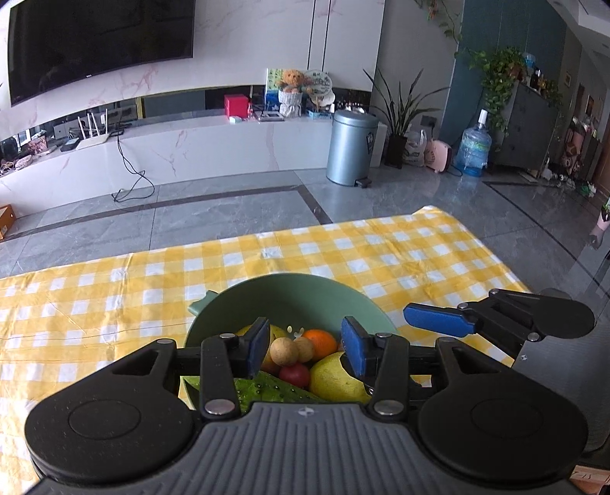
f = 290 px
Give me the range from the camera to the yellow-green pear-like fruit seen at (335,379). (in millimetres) 234 mm
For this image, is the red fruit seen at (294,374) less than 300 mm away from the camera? yes
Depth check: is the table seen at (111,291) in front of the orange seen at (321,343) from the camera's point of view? no
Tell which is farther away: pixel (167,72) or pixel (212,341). pixel (167,72)
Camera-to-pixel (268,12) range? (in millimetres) 1239 mm
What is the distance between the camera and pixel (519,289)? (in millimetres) 432 mm
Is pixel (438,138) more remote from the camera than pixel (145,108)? yes
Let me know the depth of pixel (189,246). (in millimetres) 445 mm
